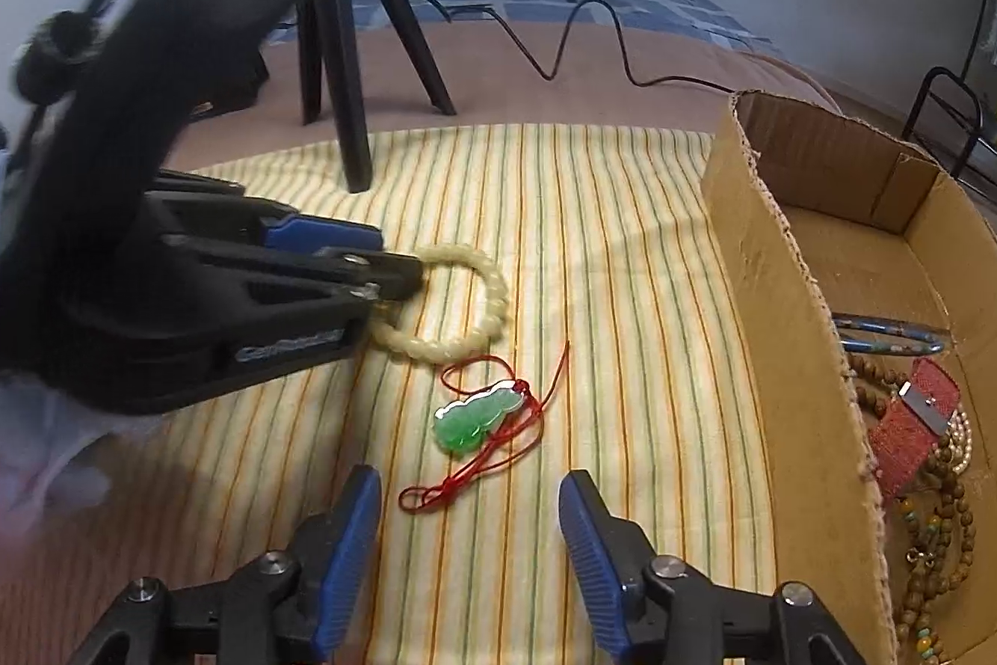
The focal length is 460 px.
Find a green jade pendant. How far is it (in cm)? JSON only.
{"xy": [471, 418], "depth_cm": 14.6}
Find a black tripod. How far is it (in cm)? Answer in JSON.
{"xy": [330, 37], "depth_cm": 18.3}
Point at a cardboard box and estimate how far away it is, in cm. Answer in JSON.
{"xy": [828, 212], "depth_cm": 18.8}
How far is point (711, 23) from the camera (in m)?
0.471
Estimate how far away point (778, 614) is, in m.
0.060
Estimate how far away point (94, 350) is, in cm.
6.1
